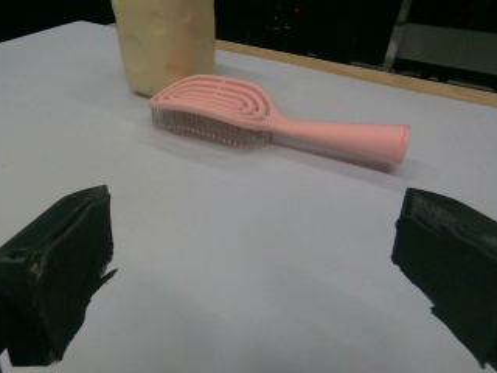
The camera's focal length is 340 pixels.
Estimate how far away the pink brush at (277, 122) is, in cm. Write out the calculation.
True span ≈ 21.2 cm
Endpoints: (159, 94), (403, 153)
Span in the image = sqrt((403 - 159)^2 + (153 - 94)^2) = 251 px
Distance from the camera = focal length * true span / span in the image = 340 * 21.2 / 251 = 28.7 cm
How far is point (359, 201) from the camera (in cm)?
24.1
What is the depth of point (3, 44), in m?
0.540
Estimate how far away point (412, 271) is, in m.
0.087
